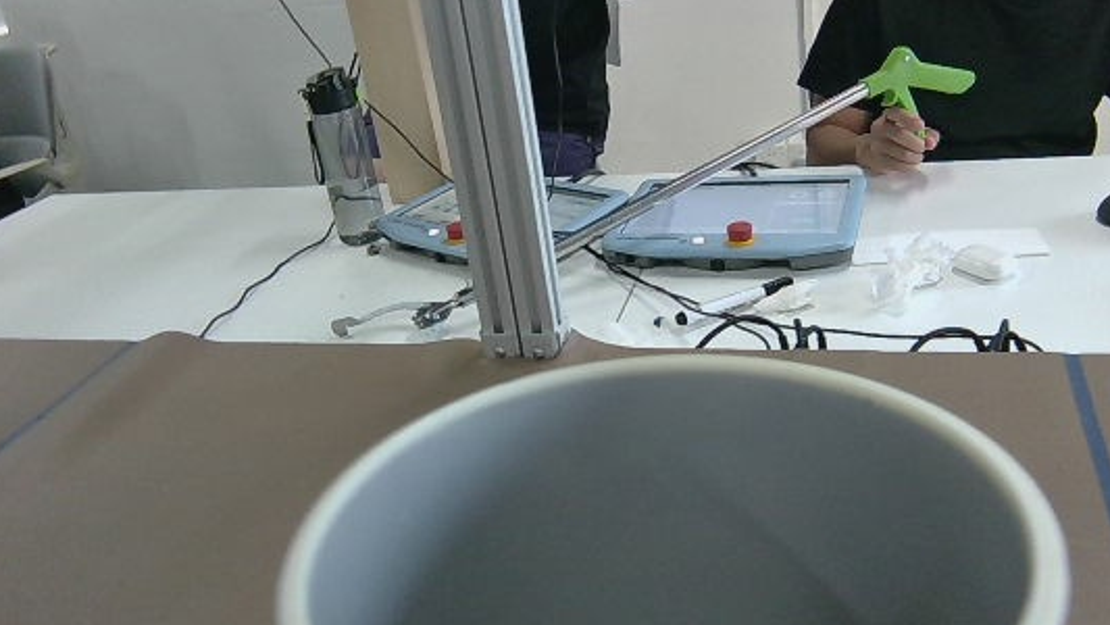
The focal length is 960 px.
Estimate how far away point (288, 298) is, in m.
1.20
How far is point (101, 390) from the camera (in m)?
0.82
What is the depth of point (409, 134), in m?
1.40
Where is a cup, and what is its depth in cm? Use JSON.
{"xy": [667, 571], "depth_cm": 15.6}
